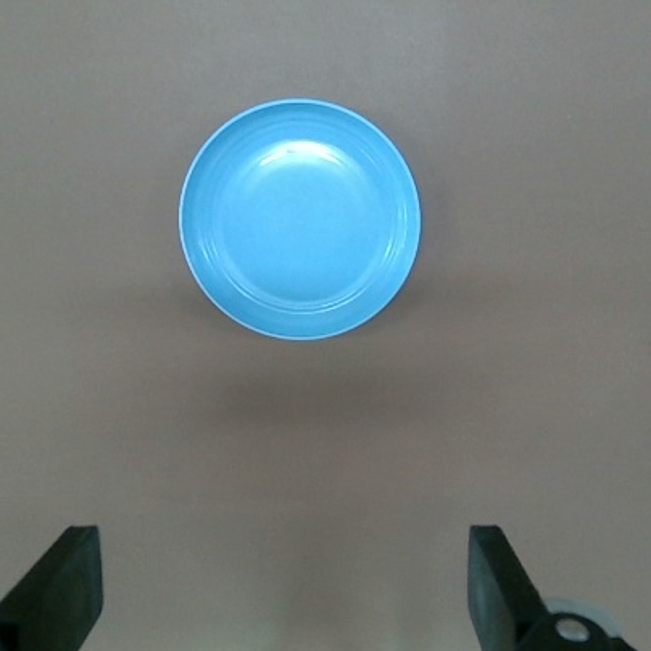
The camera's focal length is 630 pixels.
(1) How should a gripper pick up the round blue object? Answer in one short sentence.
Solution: Grip it gently by the rim and keep it level while lifting.
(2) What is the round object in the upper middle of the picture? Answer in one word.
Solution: Plate
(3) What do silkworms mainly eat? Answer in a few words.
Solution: Mulberry leaves
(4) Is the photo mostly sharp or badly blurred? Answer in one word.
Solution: Sharp
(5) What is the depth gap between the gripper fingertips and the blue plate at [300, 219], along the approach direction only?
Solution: 37.7cm
